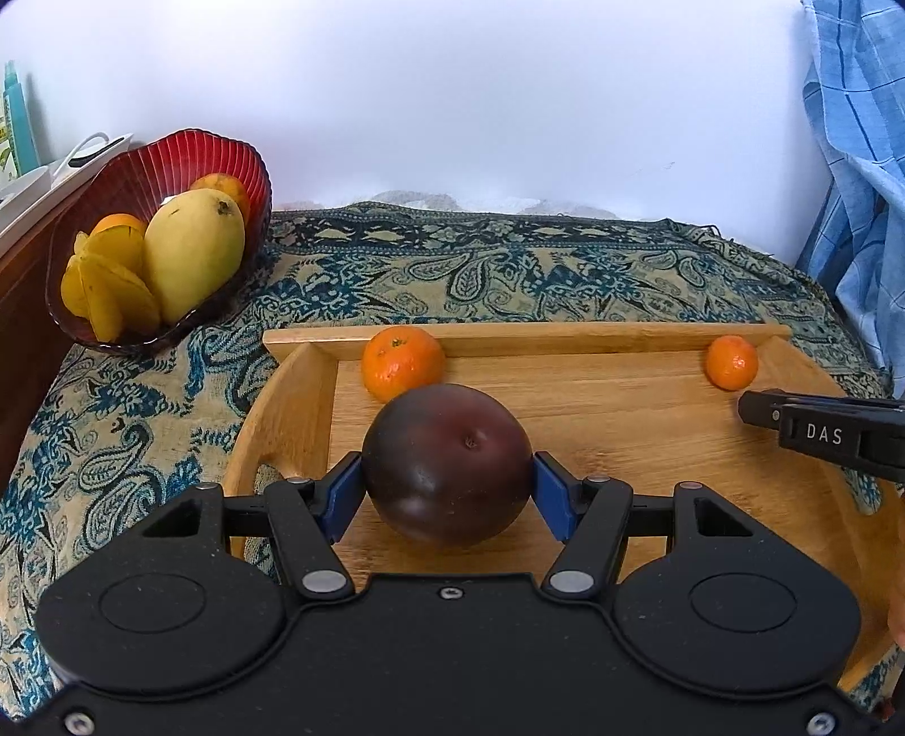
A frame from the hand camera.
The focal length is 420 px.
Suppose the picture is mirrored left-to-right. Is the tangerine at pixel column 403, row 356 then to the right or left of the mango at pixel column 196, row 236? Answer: left
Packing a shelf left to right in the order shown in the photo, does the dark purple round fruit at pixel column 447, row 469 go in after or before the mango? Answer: after
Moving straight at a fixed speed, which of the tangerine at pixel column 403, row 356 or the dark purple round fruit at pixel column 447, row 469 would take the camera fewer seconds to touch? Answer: the dark purple round fruit
